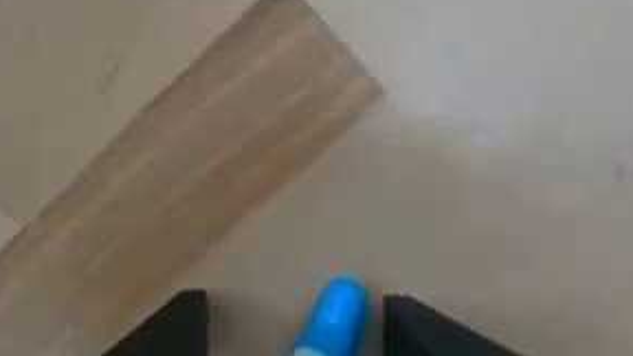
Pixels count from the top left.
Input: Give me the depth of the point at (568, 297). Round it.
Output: 0.11 meters
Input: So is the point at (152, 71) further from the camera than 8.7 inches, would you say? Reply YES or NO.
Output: NO
